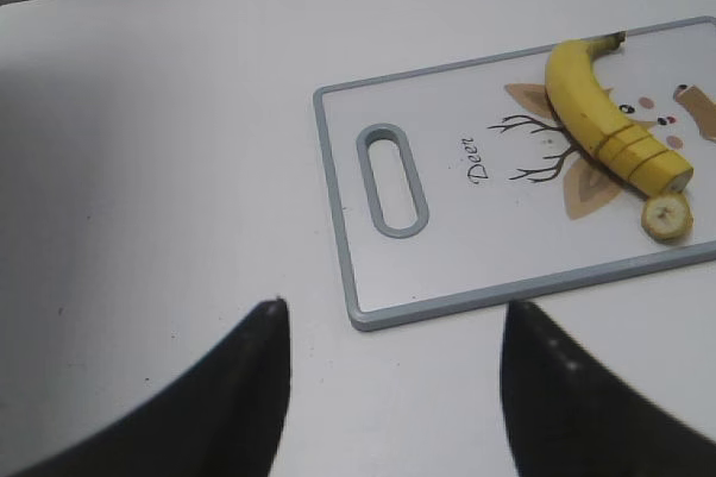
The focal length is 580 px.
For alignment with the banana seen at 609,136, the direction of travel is right.
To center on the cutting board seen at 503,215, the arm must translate right.
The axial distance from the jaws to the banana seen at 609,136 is 27.9 centimetres.
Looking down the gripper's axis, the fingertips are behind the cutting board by 25.9 centimetres.
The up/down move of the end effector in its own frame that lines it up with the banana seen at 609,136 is 3.6 centimetres down.
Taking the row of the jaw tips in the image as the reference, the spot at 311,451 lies below it.
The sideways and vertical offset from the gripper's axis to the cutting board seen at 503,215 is 7.9 centimetres right and 8.6 centimetres down.
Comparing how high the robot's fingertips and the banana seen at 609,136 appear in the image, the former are lower.
